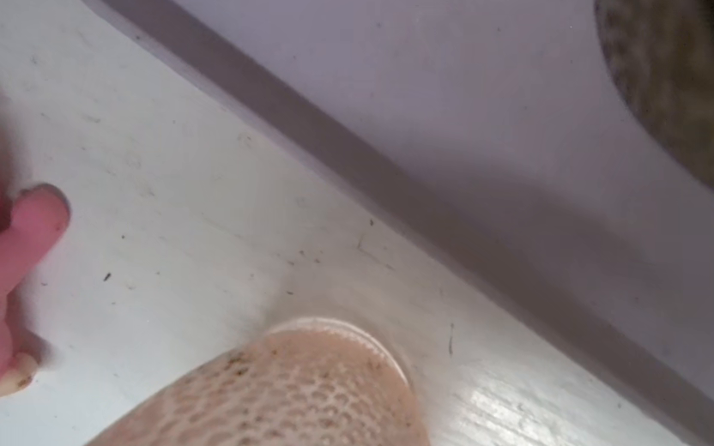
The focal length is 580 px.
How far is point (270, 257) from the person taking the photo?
0.146 meters

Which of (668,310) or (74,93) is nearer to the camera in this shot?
(668,310)

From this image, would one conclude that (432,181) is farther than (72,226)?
No

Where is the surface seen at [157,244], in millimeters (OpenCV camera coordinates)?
(-47, 6, 153)

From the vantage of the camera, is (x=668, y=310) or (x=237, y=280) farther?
(x=237, y=280)

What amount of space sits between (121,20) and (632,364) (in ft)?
0.415

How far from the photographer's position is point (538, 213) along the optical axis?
0.126 meters

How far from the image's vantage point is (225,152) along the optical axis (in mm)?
144

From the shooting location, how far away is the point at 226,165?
14.5cm

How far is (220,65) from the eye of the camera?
13.2 centimetres

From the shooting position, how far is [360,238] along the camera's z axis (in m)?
0.140

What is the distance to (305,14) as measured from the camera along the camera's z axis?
13.0 centimetres

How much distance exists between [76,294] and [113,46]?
2.31 inches

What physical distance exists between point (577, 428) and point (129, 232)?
12.0cm

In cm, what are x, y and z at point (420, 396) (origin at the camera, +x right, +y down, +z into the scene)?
(1.7, 4.2, 14.4)

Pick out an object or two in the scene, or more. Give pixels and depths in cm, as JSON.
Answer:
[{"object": "tray", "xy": [443, 35], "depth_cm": 12.4}]

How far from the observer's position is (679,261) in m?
0.120

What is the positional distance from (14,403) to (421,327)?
0.374ft
